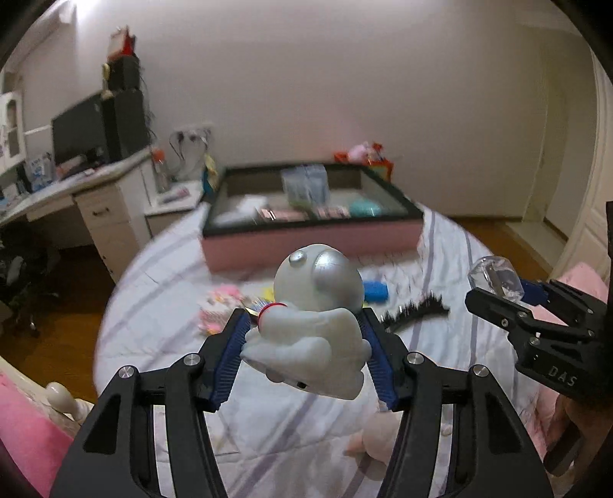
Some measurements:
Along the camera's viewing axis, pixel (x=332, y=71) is 1.075 m out.
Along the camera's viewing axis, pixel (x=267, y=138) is 1.277 m out.
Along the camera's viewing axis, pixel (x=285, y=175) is 0.369 m out.
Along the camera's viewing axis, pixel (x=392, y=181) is 1.574 m out.
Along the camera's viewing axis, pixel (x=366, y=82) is 1.135 m out.
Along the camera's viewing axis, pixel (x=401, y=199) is 0.327 m out.
